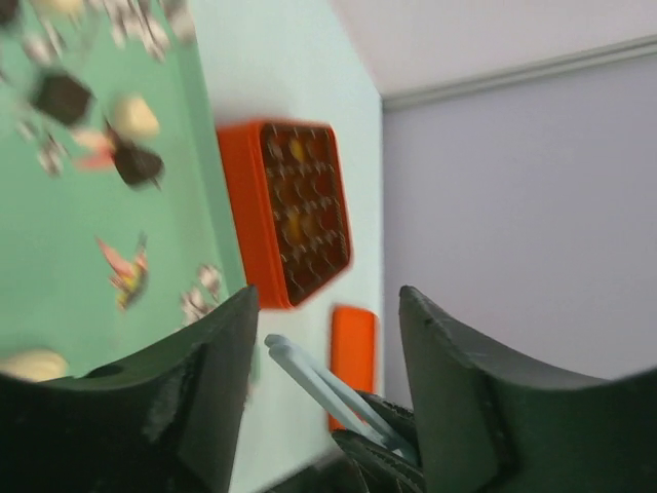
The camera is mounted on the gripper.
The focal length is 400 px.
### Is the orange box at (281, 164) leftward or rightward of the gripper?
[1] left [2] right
1

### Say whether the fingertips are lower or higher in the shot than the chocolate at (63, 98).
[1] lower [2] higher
1

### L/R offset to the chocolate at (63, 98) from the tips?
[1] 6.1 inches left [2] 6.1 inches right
1

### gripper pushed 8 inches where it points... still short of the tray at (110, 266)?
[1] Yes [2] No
2

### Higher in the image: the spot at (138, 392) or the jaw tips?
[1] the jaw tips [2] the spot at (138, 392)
1

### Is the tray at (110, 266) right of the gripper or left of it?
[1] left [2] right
1

